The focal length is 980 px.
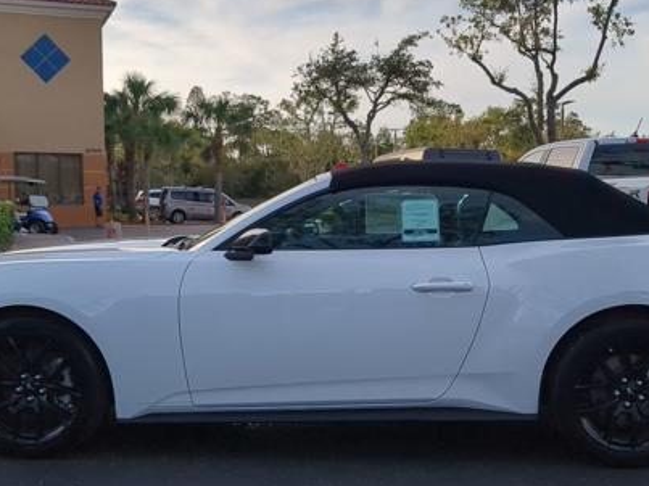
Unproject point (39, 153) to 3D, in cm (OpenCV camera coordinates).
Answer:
(-1021, -319, 3566)

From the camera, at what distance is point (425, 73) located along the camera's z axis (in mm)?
39934

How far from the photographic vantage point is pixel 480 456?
502 centimetres

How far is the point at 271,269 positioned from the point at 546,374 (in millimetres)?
1449

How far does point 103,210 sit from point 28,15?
7218mm

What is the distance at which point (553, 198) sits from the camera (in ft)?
16.2

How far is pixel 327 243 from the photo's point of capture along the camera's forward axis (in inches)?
193

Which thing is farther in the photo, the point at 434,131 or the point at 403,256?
the point at 434,131

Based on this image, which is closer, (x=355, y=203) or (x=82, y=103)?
(x=355, y=203)

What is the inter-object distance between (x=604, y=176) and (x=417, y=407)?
8218 mm

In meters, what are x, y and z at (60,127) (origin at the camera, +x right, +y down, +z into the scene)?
(-9.46, -4.11, 35.69)

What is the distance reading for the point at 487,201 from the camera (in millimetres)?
4938

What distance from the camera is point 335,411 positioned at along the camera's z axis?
479 cm

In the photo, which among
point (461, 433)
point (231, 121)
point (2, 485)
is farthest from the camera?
point (231, 121)

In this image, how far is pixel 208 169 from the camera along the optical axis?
68228mm

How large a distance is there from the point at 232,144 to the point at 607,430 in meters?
54.2

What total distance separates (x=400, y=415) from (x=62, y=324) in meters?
1.73

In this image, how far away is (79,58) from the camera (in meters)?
35.3

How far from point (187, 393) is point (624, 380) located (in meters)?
2.14

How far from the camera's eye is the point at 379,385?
476 centimetres

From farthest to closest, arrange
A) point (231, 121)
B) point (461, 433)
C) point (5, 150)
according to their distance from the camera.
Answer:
point (231, 121) → point (5, 150) → point (461, 433)

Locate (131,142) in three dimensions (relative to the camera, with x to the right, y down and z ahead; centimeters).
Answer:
(-876, -455, 4505)
